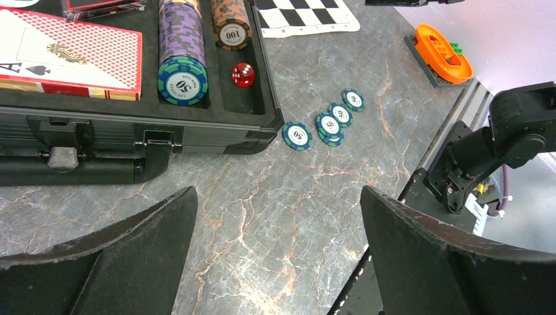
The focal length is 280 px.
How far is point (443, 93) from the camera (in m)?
0.553
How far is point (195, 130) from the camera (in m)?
0.227
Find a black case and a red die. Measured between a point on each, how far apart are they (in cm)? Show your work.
Black case: pixel (145, 129), depth ≈ 20.6 cm
Red die: pixel (244, 72), depth ≈ 28.2 cm
Offset in the image plane ≈ 8.9 cm
Depth offset = 28.2 - 20.6 = 7.6 cm
Distance = √(offset in the image plane² + depth offset²) = √(8.9² + 7.6²) = 11.7 cm
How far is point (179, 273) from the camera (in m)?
0.122
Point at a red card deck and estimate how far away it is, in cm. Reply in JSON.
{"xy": [76, 58], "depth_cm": 19.9}
